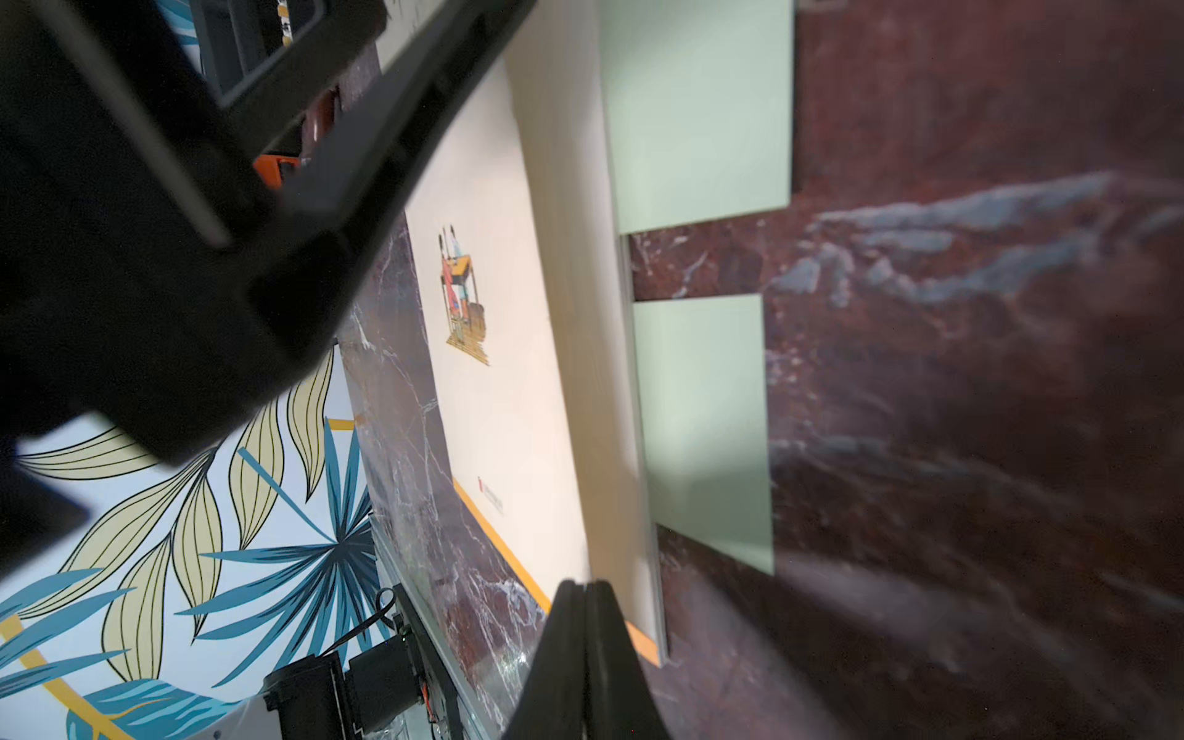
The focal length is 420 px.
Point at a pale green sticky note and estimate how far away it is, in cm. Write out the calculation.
Location: (700, 337)
Edge pixels: (697, 298), (710, 545)
Apparent size = sqrt((710 - 697)^2 + (545 - 298)^2) = 247 px
Physical size ≈ 5.2 cm
Depth = focal length * physical size / apparent size = 420 * 5.2 / 247 = 8.8 cm
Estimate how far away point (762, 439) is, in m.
0.08
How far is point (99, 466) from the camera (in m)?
0.51
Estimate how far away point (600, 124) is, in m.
0.09
